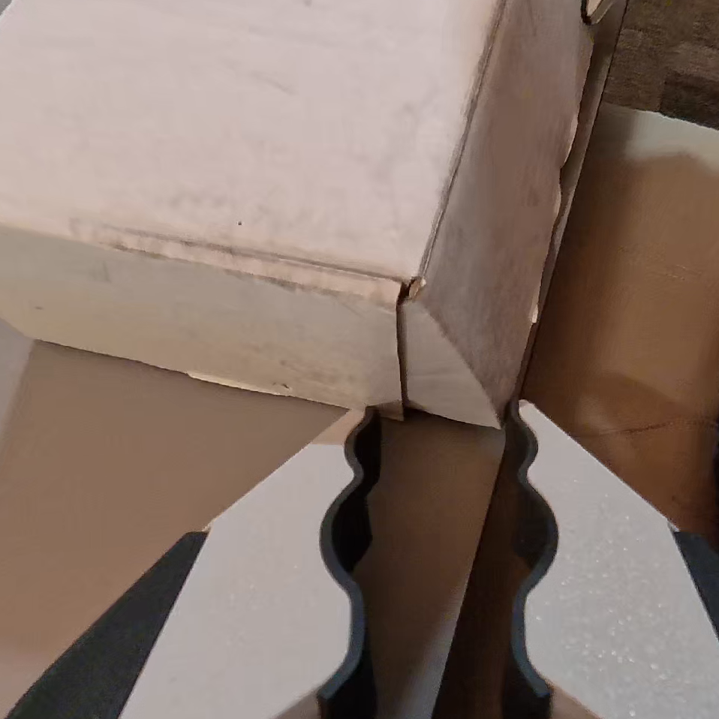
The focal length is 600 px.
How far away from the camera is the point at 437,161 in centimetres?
12.3

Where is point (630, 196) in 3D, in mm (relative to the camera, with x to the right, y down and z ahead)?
(92, -53, 206)

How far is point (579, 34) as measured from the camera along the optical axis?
192 millimetres

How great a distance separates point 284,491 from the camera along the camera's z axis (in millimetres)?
103

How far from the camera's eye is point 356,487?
0.103 metres

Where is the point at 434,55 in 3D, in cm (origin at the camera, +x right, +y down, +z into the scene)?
(1.7, -6.1, 13.8)

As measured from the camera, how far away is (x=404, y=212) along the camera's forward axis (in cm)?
11.8

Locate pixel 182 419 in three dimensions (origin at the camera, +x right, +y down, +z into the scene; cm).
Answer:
(-4.5, 1.7, 16.5)

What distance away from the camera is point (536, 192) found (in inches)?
6.51

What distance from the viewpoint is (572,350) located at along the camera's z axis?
179mm

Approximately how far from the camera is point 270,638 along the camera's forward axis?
0.241ft

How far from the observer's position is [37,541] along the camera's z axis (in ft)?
0.500
